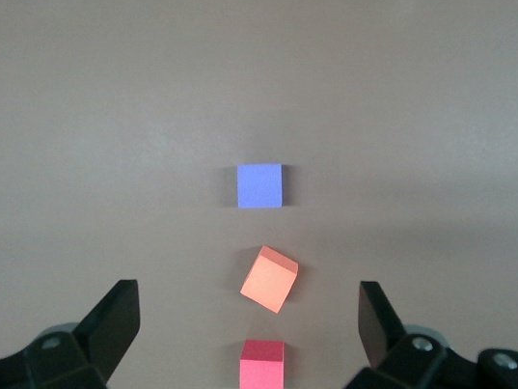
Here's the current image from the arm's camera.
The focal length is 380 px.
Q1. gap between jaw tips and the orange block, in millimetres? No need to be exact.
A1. The orange block lies roughly 367 millimeters from the fingertips.

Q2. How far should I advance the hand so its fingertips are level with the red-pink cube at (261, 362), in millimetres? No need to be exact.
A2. Ignoring sideways offset, the red-pink cube at (261, 362) is ahead of the fingertips along the approach axis by 338 millimeters.

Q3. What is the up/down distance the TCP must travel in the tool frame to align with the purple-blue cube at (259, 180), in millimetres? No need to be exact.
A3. Aligning the fingers with the purple-blue cube at (259, 180), as seen in the wrist camera, takes a vertical move of 4 millimeters up.

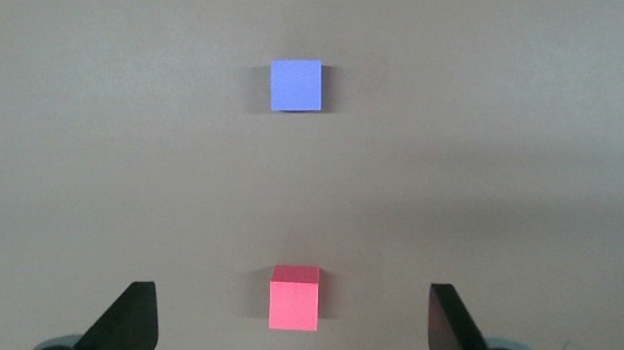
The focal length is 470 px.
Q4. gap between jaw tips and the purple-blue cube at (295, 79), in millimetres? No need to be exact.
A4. The purple-blue cube at (295, 79) lies roughly 416 millimeters from the fingertips.

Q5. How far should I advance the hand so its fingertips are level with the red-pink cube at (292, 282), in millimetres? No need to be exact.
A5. Ignoring sideways offset, the red-pink cube at (292, 282) is ahead of the fingertips along the approach axis by 403 millimeters.

